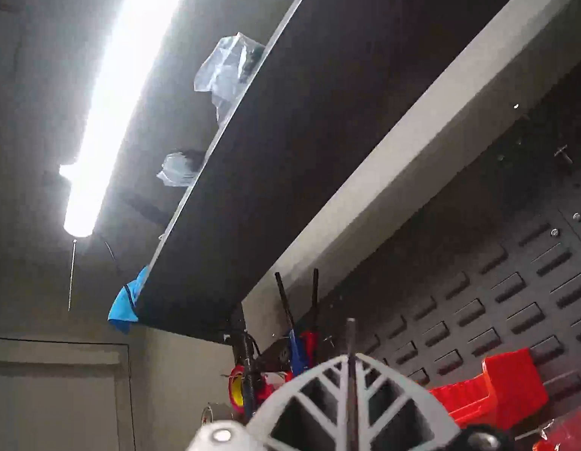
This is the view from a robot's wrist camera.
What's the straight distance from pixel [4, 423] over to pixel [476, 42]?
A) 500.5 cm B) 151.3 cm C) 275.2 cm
C
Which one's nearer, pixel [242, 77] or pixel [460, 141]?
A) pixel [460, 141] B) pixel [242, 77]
B
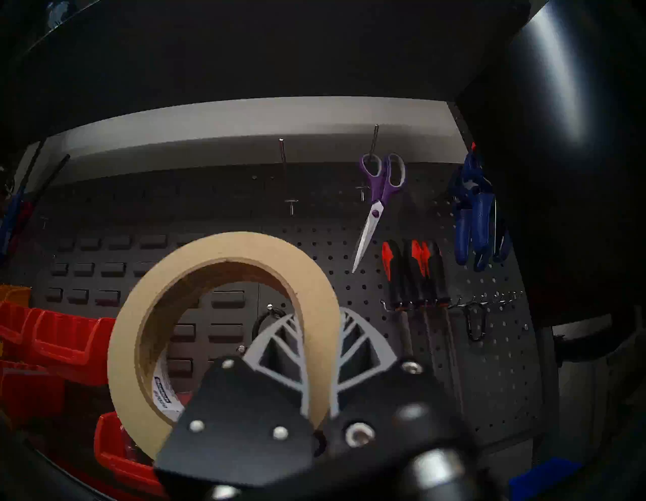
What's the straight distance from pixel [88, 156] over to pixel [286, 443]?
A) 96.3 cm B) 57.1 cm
A
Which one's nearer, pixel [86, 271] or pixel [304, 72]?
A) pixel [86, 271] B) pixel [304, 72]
A
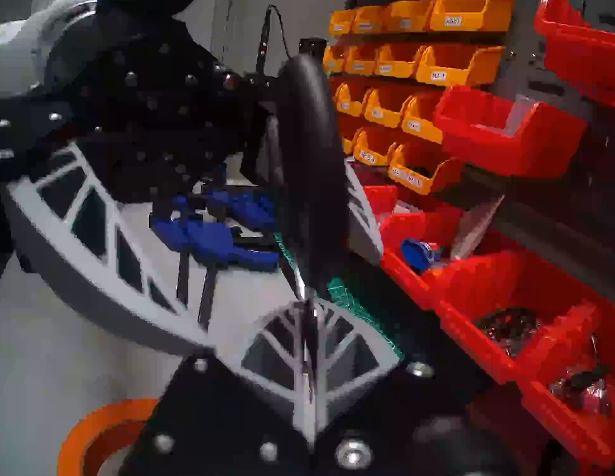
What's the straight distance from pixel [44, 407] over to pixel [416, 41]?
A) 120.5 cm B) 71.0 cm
B
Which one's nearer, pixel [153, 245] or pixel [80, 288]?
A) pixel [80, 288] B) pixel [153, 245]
A
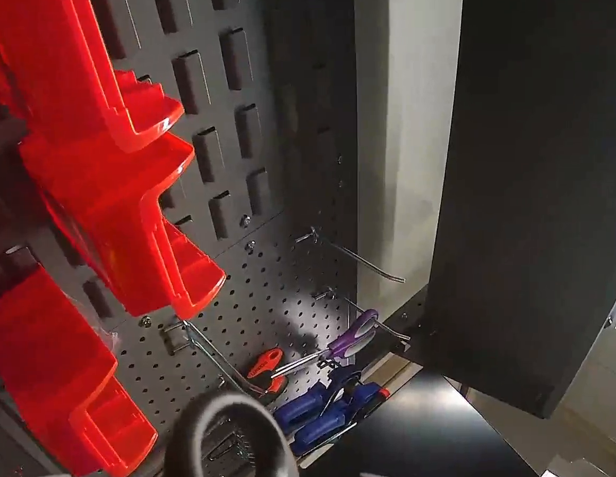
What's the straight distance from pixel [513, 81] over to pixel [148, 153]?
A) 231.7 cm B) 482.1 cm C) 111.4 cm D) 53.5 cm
D
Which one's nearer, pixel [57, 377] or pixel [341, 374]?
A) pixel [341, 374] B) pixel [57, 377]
B
